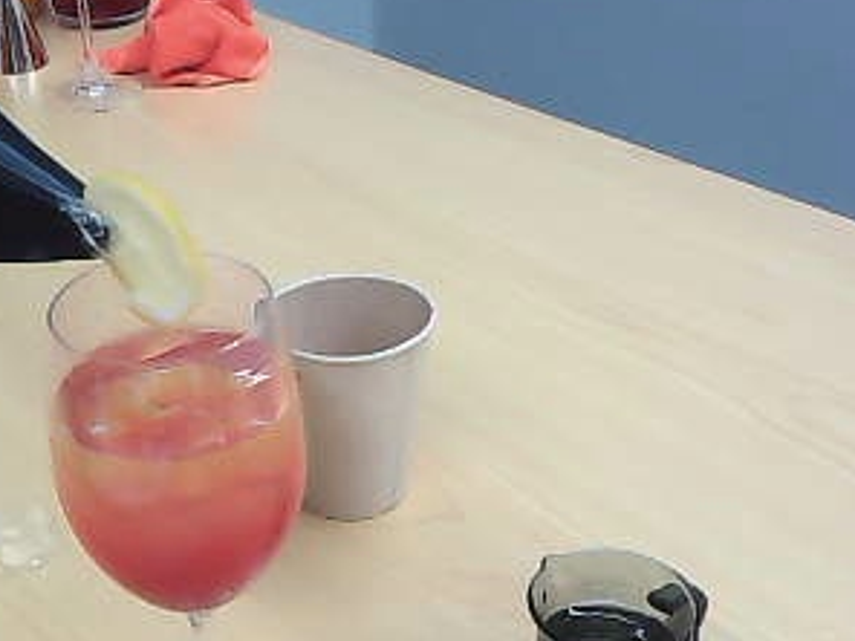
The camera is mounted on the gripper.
Toward the orange cloth seen at (197, 41), the beige paper cup must move in the image in this vertical direction: up.
In this photo, the way the lemon slice must go, left or right, to reach the beige paper cup is right.
Taking the beige paper cup as reference, the orange cloth seen at (197, 41) appears on the left side in the photo.
The lemon slice is the target; the vertical direction the orange cloth seen at (197, 41) needs to travel in the image is down.
